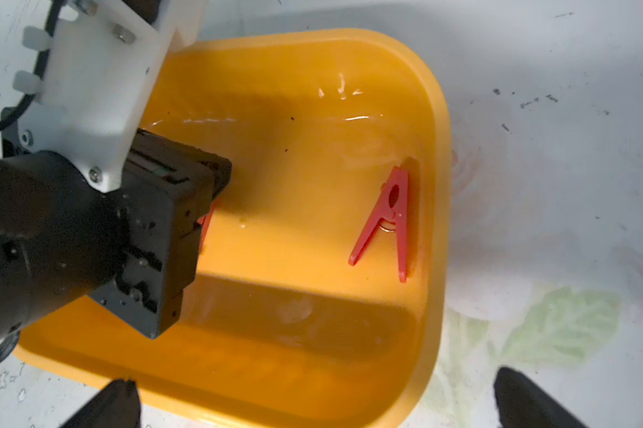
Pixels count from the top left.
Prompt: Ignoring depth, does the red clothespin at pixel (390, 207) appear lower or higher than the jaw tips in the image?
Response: higher

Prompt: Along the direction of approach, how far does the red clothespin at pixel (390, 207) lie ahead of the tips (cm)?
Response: ~11.1 cm

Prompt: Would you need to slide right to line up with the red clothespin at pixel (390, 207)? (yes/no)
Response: yes

